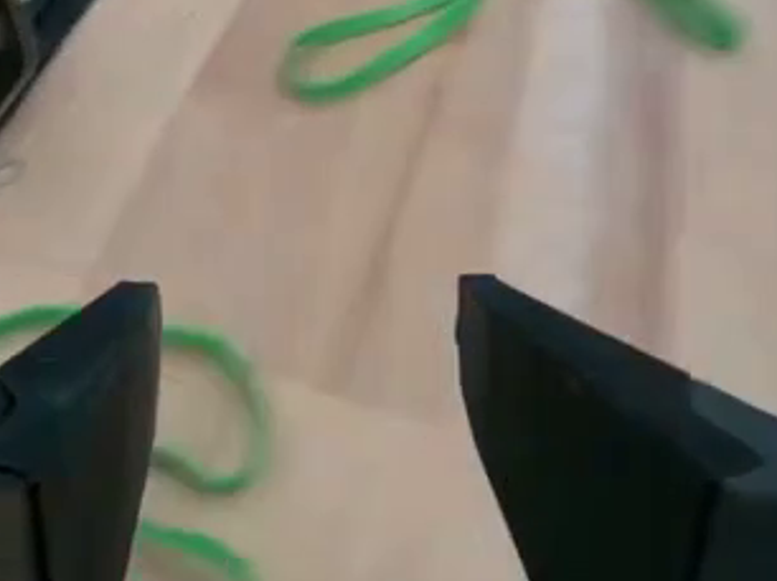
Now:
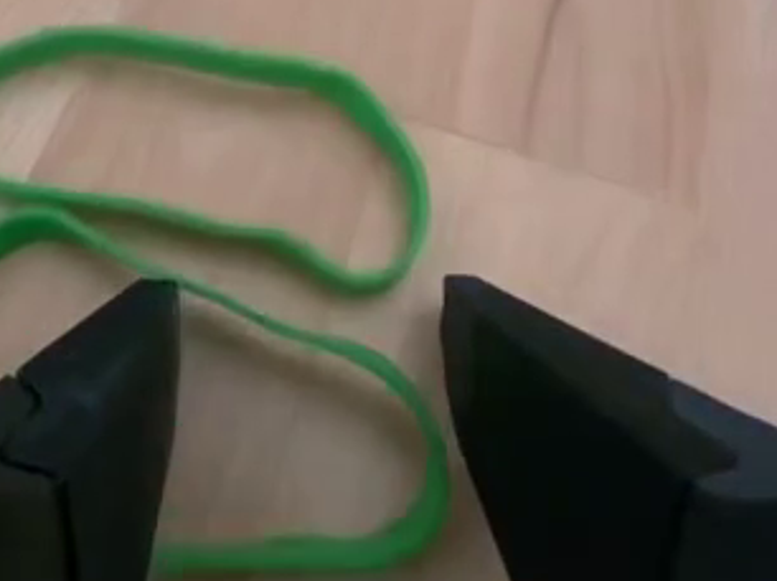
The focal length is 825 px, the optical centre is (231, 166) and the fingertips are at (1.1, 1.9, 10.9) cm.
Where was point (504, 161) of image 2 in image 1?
[324, 399]
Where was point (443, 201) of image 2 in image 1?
[280, 429]
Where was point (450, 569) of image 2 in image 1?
out of view
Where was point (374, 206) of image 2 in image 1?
[232, 429]
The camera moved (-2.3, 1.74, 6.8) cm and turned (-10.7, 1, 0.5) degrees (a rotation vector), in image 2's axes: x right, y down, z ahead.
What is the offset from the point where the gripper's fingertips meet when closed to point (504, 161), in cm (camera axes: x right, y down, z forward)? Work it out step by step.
Same point in image 1: (324, 399)
Lens distortion: small
With the camera's turn undone = (324, 399) rotated by (10.7, -1, -0.5) degrees = (308, 238)
Parallax in x = 308 - 504 = -196 px
Pixels from centre = 308 - 231 = 77 px
Depth = (focal length * move right - pixels from centre * move ahead) / parallax = (825 * (-2.3) - 77 * 6.8) / (-196) = (-1897.5 - 523.6) / (-196) = -2421.1 / (-196) = 12.4 cm
Right of the camera = (x - centre x) * depth / focal length = (504 - 231) * 12.4 / 825 = 4.1 cm
Down from the camera = (y - centre y) * depth / focal length = (161 - 166) * 12.4 / 825 = -0.1 cm
From the fingertips = (right, down, depth) - fingertips = (4.1, -0.1, 12.4) - (1.1, 1.9, 10.9) = (3.0, -2.0, 1.5) cm
Between the fingers? no
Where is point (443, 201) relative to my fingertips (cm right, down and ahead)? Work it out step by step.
Same point in image 1: (280, 429)
Lens distortion: small
With the camera's turn undone = (280, 429) rotated by (10.7, -1, -0.5) degrees = (265, 267)
Parallax in x = 265 - 443 = -178 px
Pixels from centre = 265 - 231 = 34 px
Depth = (focal length * move right - pixels from centre * move ahead) / parallax = (825 * (-2.3) - 34 * 6.8) / (-178) = (-1897.5 - 231.2) / (-178) = -2128.7 / (-178) = 12.0 cm
Right of the camera = (x - centre x) * depth / focal length = (443 - 231) * 12.0 / 825 = 3.1 cm
Down from the camera = (y - centre y) * depth / focal length = (201 - 166) * 12.0 / 825 = 0.5 cm
From the fingertips = (right, down, depth) - fingertips = (3.1, 0.5, 12.0) - (1.1, 1.9, 10.9) = (2.0, -1.4, 1.1) cm
Between the fingers? maybe
